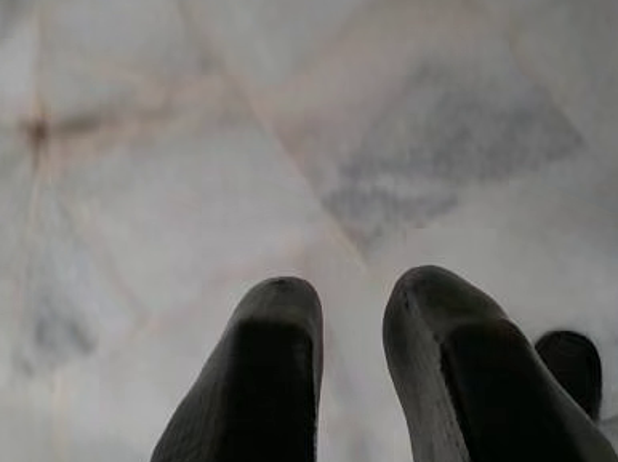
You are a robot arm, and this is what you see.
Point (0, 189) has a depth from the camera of 798 mm.
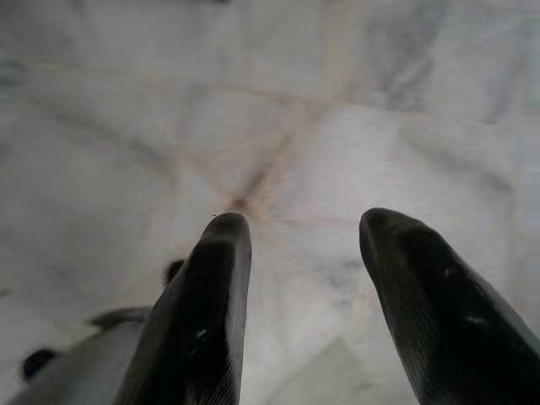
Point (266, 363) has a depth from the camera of 660 mm.
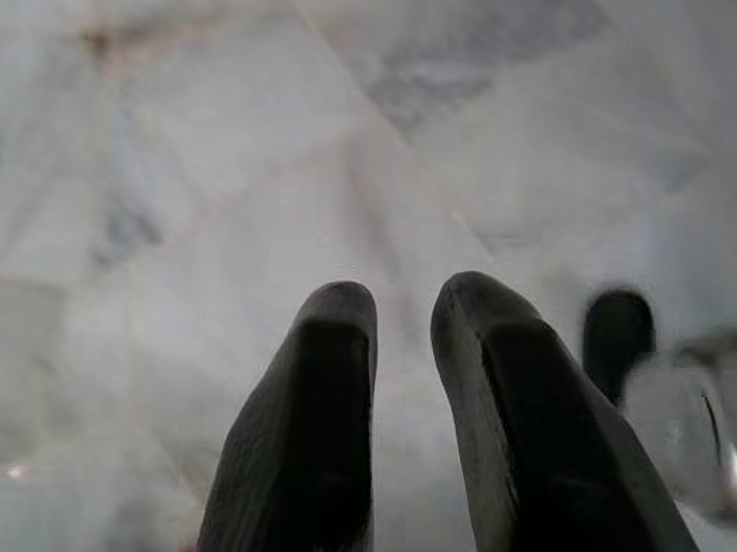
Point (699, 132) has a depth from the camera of 607 mm.
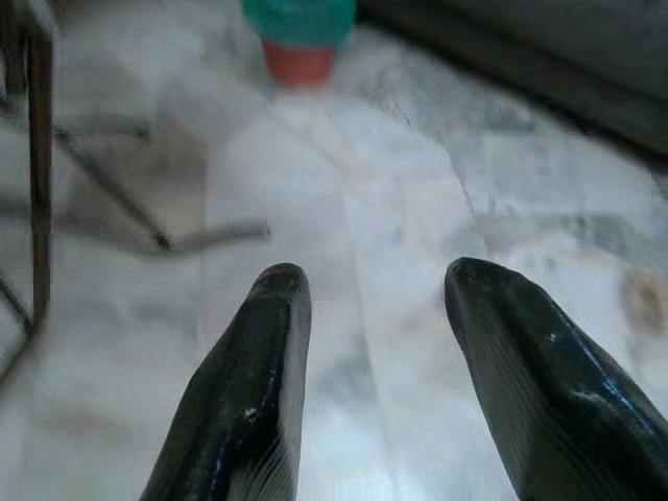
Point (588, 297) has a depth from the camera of 864 mm.
